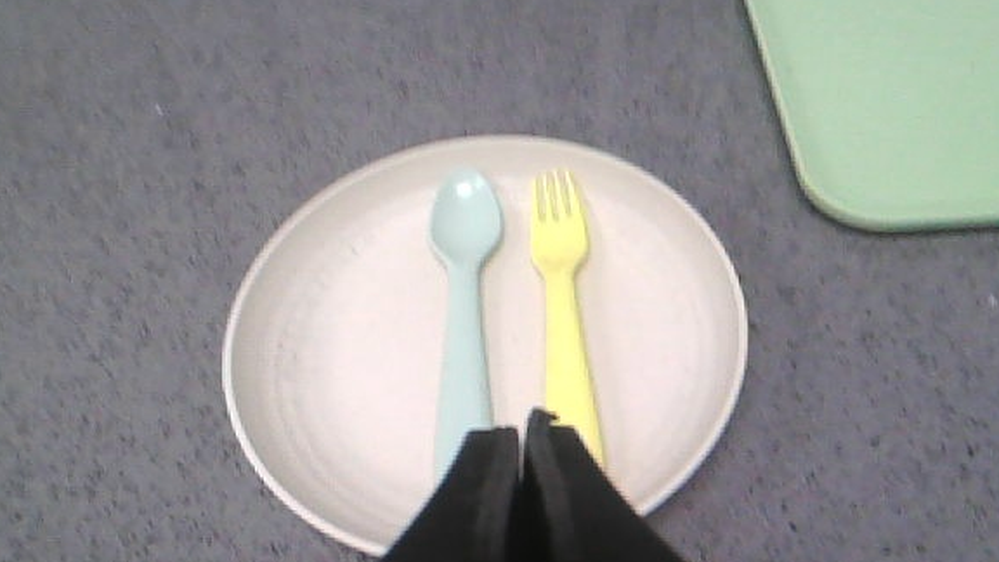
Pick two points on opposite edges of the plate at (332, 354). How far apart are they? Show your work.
Physical size ≈ 19.6 cm
Opposite edges: (224, 376), (741, 296)
Apparent size = √((741 − 224)² + (376 − 296)²) = 523 px
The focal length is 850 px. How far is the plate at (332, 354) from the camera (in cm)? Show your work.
Depth = focal length × physical size / apparent size = 850 × 19.6 / 523 = 31.9 cm
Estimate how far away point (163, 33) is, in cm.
48.9
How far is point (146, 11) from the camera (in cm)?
50.3
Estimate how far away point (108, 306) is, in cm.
37.1
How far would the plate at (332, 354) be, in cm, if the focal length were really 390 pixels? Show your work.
Depth = focal length × physical size / apparent size = 390 × 19.6 / 523 = 14.6 cm
